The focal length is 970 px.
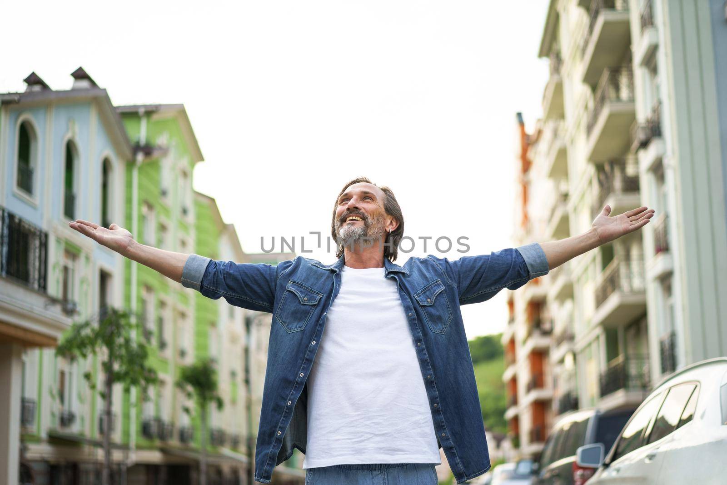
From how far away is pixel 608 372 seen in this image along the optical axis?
111ft

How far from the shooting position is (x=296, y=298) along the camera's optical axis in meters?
4.13

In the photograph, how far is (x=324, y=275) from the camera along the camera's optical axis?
4203 mm

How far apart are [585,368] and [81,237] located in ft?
76.6

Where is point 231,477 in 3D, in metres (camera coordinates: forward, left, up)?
(47.69, 6.48, -11.53)

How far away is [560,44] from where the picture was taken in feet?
140

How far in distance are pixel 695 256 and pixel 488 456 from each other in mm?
19926

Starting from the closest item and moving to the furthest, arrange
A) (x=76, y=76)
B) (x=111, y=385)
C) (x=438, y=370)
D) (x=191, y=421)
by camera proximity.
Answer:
1. (x=438, y=370)
2. (x=111, y=385)
3. (x=76, y=76)
4. (x=191, y=421)

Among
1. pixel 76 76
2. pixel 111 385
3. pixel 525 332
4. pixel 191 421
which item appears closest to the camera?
pixel 111 385

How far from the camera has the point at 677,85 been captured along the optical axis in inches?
886

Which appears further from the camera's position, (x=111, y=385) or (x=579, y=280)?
(x=579, y=280)

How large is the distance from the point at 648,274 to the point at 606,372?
7812mm

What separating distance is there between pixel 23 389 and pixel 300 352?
19.4 metres

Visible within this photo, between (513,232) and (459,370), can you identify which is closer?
(459,370)

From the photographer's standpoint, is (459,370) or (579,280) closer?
(459,370)

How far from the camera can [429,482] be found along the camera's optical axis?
3824 millimetres

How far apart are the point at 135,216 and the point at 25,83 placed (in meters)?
16.6

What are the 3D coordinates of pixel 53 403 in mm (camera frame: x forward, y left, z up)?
(23719, 7571, -3927)

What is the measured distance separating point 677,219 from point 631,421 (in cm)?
1708

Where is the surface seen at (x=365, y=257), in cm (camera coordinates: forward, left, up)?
(440, -1, -7)

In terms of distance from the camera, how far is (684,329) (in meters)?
22.8

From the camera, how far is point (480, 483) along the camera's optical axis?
4522 centimetres

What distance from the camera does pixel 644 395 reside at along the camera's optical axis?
29.1 metres
